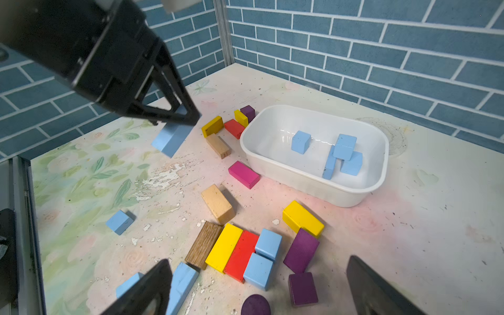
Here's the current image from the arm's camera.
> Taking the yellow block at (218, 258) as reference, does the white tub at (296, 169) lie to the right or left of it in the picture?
right
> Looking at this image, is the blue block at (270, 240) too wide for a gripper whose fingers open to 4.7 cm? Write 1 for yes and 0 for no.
0
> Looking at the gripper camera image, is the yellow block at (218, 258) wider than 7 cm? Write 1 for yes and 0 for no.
0
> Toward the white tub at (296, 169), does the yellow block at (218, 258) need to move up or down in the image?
up
